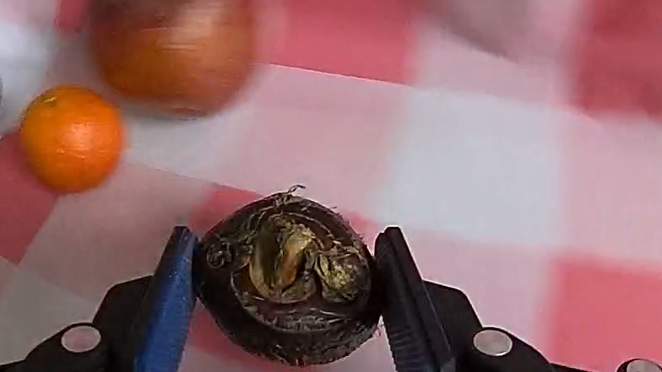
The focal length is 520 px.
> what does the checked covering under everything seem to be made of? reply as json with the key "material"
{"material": "fabric"}
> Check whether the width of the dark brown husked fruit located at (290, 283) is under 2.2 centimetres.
Nope.
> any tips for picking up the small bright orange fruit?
grip it gently around its sides so it doesn't get squashed or roll away.
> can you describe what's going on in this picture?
a gripper with one blue finger and one black finger is around a dark, round, rough-skinned item with a dried, scruffy top. a small orange fruit and a blurry reddish round one sit nearby on a pink-red and white checked cloth.
